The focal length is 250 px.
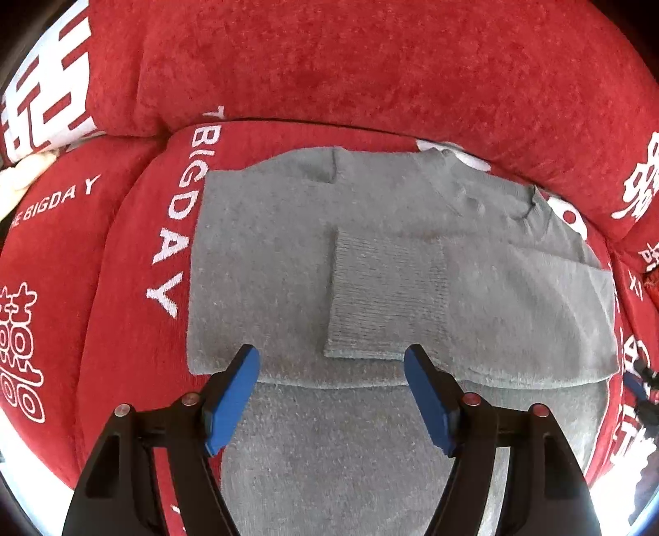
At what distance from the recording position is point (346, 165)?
0.621 ft

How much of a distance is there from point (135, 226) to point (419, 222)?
0.250m

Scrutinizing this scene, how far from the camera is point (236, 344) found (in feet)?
0.428

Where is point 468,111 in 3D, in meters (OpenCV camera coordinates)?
(0.119, -0.146, 0.161)

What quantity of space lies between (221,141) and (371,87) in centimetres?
14.8

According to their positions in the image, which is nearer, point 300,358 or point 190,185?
point 300,358

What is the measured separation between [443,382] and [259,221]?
0.466 ft

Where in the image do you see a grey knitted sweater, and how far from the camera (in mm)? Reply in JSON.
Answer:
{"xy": [264, 264], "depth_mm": 152}

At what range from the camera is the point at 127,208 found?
0.197 meters

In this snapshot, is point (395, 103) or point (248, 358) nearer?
point (248, 358)

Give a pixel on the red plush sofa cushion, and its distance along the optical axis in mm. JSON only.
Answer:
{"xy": [124, 264], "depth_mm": 171}

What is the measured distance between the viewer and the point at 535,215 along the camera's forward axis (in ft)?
0.677

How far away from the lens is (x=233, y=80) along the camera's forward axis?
157 mm

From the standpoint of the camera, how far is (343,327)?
140 millimetres

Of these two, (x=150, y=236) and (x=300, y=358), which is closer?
(x=300, y=358)

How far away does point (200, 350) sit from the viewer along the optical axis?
12.6cm

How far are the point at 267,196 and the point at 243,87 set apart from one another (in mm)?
115

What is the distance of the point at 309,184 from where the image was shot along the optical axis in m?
0.178

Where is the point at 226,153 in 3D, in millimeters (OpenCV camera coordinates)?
(-97, -118, 202)
